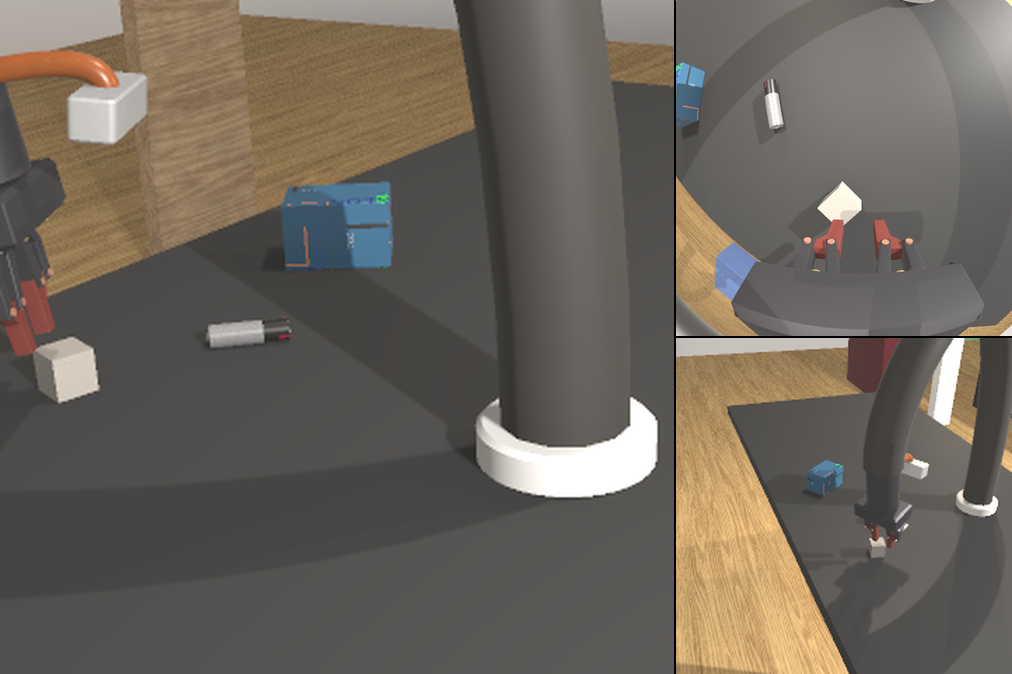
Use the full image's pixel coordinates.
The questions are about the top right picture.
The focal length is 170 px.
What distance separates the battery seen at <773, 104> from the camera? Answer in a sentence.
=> The range from the camera to the battery seen at <773, 104> is 14.5 cm.
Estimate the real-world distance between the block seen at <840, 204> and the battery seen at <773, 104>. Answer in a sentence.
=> Measured in 3D, the distance from the block seen at <840, 204> to the battery seen at <773, 104> is 11.2 cm.
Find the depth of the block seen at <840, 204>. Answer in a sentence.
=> The image puts the block seen at <840, 204> at a depth of 13.7 cm.
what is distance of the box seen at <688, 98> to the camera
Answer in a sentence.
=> Relative to the camera, the box seen at <688, 98> sits at a depth of 14.4 cm.
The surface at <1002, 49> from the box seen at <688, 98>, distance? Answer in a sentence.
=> The estimated distance from the box seen at <688, 98> to the surface at <1002, 49> is 43.5 cm.
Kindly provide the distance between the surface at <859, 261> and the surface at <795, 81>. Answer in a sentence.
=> The real-world distance between the surface at <859, 261> and the surface at <795, 81> is approximately 20.6 cm.
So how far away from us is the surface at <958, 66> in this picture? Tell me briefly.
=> The depth of the surface at <958, 66> is 13.3 cm.
